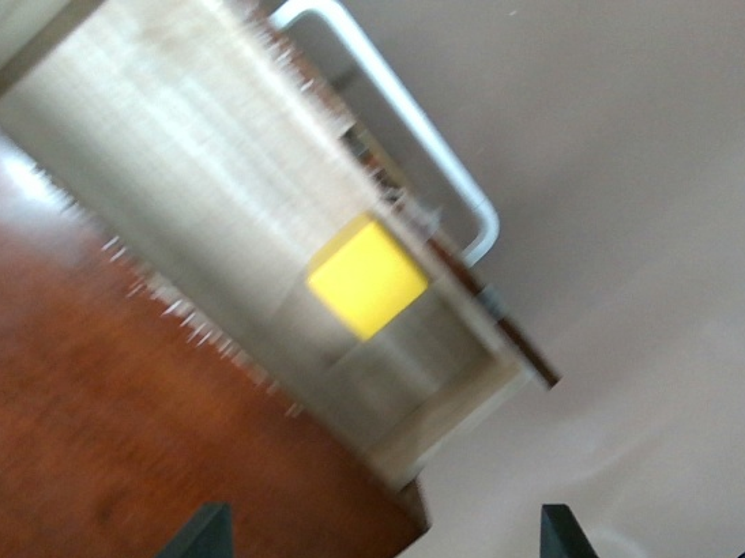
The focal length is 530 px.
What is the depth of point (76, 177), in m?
0.285
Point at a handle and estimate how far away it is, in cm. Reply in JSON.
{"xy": [414, 116], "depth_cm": 42.5}
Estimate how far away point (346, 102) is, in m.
0.414
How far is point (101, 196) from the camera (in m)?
0.290
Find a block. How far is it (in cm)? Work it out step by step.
Position in the image: (367, 279)
Edge pixels: (331, 241), (398, 315)
Size in the image = √((398 − 331)² + (315 − 241)²) = 100 px
Physical size ≈ 5.7 cm
Depth = focal length × physical size ÷ size in the image = 530 × 5.7 ÷ 100 = 30.2 cm
